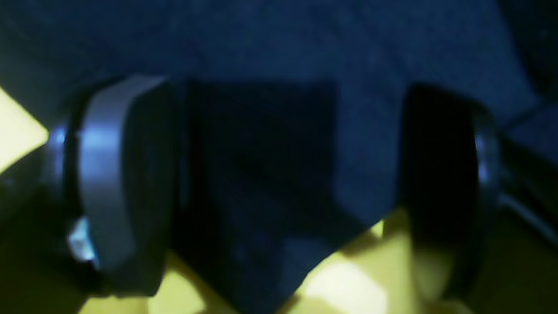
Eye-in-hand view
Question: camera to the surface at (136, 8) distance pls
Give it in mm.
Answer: Approx. 121 mm.

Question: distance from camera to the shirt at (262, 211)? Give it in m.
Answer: Approx. 0.119 m.

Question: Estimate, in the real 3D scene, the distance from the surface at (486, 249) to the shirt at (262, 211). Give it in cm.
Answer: Approx. 5.2 cm.

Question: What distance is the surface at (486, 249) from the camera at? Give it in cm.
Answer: Approx. 8.1 cm.

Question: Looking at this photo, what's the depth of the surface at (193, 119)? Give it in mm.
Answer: Approx. 116 mm.

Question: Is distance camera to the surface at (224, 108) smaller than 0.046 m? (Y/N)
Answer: N.

